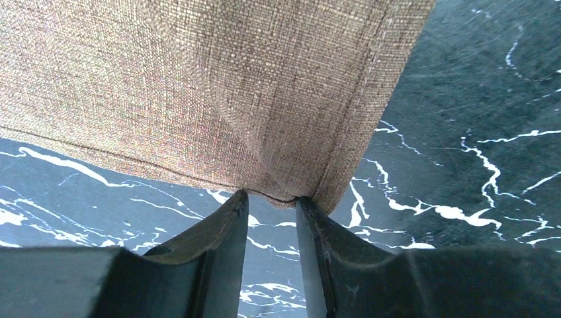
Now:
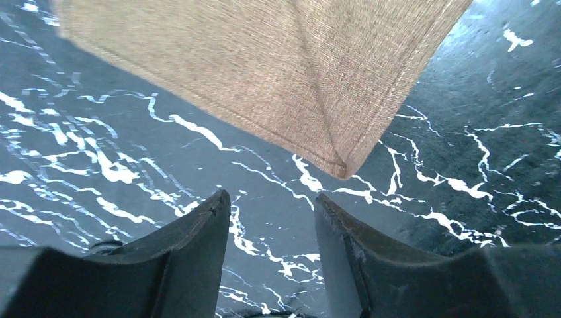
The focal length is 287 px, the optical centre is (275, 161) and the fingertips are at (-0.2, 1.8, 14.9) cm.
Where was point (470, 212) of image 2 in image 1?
[467, 241]
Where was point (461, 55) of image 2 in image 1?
[457, 17]
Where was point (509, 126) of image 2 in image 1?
[539, 133]
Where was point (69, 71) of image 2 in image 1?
out of view
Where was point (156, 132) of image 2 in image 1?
[14, 169]
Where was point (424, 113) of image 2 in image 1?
[392, 123]
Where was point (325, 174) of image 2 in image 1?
[258, 207]
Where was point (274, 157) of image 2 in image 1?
[182, 191]
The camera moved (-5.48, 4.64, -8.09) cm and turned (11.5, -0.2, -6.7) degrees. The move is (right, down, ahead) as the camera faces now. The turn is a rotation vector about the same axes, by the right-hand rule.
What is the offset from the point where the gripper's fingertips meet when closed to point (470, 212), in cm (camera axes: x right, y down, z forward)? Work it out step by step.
Match in image 1: (467, 241)
Lens distortion: small
Without the rotation = (467, 241) rotated by (-11.5, 0.2, 6.7) degrees = (471, 333)
Parallax in y = 333 − 212 = 121 px
Pixels from centre = 333 − 161 = 172 px
Depth = (focal length × move down − pixels from centre × move ahead) / parallax = (287 × 4.64 − 172 × (-8.09)) / 121 = (1331.68 − (-1391.48)) / 121 = 2723.16 / 121 = 22.5 cm
Right of the camera ≈ 15.5 cm
Down from the camera ≈ 4.1 cm
Offset = (right, down, depth) − fingertips = (15.5, 4.1, 22.5) − (-0.2, 1.8, 14.9) = (15.7, 2.3, 7.6) cm
Between the fingers? no
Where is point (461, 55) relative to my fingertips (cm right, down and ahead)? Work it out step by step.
Match in image 1: (457, 17)
Lens distortion: small
Without the rotation = (457, 17) rotated by (-11.5, 0.2, 6.7) degrees = (457, 103)
Parallax in y = 103 − 55 = 48 px
Pixels from centre = 103 − 161 = -58 px
Depth = (focal length × move down − pixels from centre × move ahead) / parallax = (287 × 4.64 − (-58) × (-8.09)) / 48 = (1331.68 − 469.22) / 48 = 862.46 / 48 = 18.0 cm
Right of the camera ≈ 11.9 cm
Down from the camera ≈ -6.7 cm
Offset = (right, down, depth) − fingertips = (11.9, -6.7, 18.0) − (-0.2, 1.8, 14.9) = (12.1, -8.5, 3.1) cm
Between the fingers? no
